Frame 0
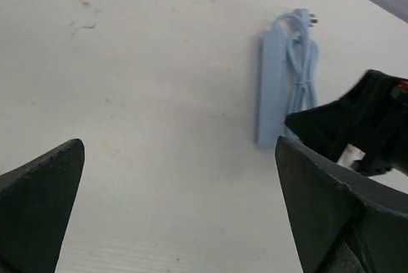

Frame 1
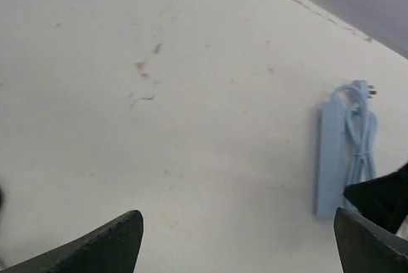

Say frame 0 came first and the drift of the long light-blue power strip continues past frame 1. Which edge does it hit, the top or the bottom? the bottom
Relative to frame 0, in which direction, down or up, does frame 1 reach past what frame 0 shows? up
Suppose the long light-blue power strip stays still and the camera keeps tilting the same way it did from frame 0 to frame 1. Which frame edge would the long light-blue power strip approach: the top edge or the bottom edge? the bottom edge
